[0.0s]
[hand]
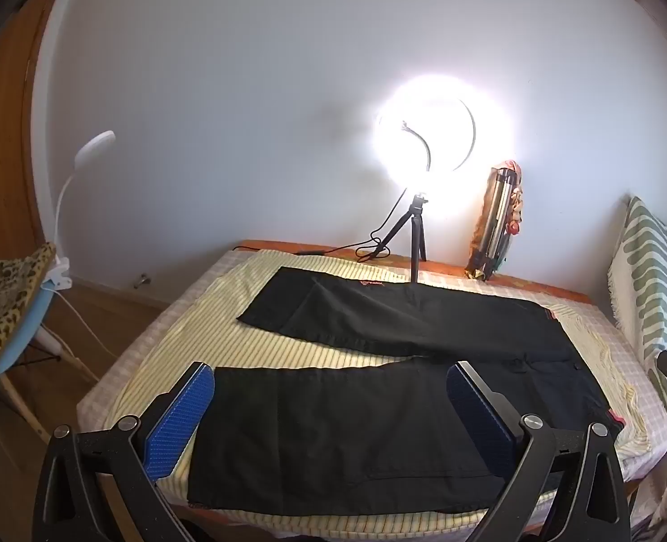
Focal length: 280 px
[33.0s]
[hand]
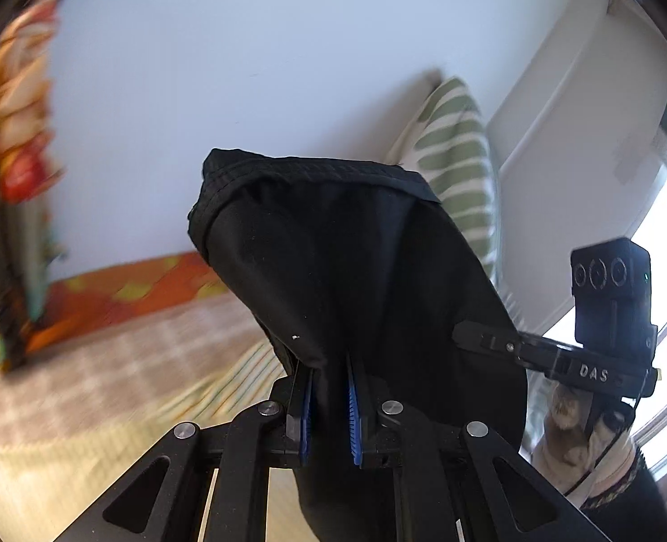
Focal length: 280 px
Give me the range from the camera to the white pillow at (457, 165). It's about 0.437 m away.
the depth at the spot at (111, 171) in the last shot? Depth: 0.183 m.
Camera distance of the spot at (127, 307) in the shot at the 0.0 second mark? About 0.931 m from the camera.
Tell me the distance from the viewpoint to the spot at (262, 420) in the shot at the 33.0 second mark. Around 0.067 m.
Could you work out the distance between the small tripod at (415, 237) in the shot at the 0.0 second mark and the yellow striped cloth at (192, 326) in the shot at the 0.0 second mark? About 0.492 m.
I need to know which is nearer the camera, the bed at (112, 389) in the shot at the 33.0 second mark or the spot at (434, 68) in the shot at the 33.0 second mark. I'd say the bed at (112, 389) in the shot at the 33.0 second mark.
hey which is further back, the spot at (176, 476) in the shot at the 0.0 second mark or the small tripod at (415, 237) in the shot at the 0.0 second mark Probably the small tripod at (415, 237) in the shot at the 0.0 second mark.
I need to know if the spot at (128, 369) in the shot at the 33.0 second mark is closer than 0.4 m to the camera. yep
